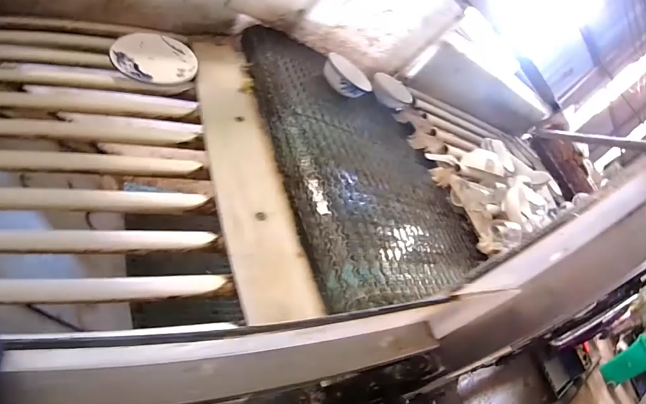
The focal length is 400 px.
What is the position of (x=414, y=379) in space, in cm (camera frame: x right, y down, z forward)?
(10.3, 20.1, 41.0)

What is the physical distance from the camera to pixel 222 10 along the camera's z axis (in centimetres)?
69.7

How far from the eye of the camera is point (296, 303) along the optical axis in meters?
0.428

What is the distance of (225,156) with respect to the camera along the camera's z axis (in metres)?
0.528

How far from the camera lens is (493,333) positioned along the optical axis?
0.449 metres

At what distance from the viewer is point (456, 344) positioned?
16.94 inches

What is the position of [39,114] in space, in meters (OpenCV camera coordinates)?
(-0.420, -0.137, 0.465)

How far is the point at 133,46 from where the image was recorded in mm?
584

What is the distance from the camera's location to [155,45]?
1.994 feet

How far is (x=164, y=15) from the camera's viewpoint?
663 mm

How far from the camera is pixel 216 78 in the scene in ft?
2.075

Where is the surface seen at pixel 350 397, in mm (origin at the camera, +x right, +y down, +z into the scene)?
(33, 261, 485)
